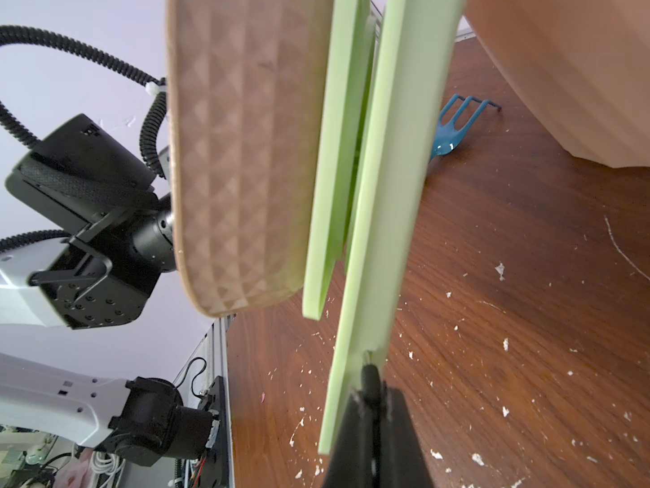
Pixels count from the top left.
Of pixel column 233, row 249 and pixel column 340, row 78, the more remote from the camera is pixel column 233, row 249.
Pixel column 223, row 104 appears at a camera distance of 9 cm.
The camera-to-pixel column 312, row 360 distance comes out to 40 cm.
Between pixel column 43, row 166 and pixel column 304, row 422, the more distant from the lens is pixel column 304, row 422.
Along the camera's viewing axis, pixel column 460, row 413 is 22 cm out.
